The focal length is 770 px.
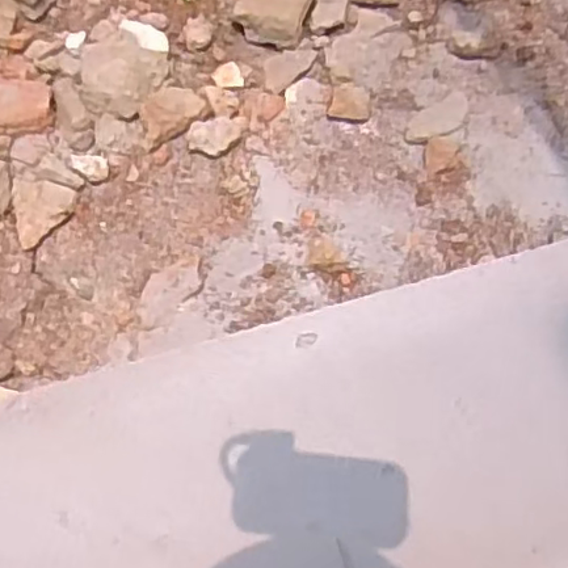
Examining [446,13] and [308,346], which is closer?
[308,346]

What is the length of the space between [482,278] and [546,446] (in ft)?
0.379

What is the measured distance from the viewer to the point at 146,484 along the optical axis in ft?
1.553

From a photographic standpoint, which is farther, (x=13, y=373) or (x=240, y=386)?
(x=13, y=373)

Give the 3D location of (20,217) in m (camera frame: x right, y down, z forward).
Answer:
(-0.262, -0.066, 0.754)

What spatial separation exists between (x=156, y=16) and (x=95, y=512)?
1.883ft

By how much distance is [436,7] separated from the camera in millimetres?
871

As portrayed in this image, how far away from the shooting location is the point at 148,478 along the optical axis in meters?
0.475

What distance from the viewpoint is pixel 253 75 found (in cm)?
82.5

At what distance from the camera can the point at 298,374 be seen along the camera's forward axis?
0.504m

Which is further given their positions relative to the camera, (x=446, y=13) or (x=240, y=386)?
(x=446, y=13)

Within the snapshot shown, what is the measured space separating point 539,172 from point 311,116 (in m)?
0.236

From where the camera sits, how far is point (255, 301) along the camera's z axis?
0.720 m

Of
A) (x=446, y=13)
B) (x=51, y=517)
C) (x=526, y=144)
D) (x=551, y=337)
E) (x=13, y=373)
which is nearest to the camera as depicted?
(x=51, y=517)

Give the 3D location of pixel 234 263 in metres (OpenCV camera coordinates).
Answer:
(-0.048, -0.020, 0.740)

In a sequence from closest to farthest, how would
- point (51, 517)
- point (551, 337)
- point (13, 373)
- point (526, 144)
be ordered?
point (51, 517), point (551, 337), point (13, 373), point (526, 144)

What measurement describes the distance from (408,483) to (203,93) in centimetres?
47.9

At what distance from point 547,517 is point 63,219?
1.681 ft

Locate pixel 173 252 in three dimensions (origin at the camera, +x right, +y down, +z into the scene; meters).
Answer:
(-0.107, -0.031, 0.744)

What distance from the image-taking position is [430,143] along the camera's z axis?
0.792 meters

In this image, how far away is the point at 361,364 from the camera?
0.510m

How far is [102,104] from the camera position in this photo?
784mm

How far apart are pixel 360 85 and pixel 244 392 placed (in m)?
0.439
